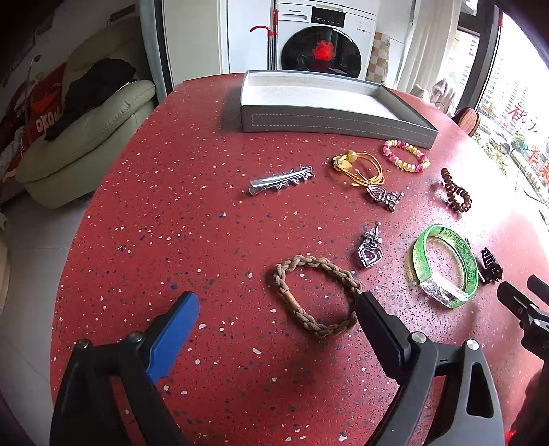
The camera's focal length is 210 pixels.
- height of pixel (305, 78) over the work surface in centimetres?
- Its height is 2.2 cm.
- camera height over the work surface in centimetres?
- It's 12.9 cm up.
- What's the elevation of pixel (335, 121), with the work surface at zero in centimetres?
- Its height is 2.0 cm.
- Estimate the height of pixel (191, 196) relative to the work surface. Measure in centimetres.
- Its height is 0.0 cm.
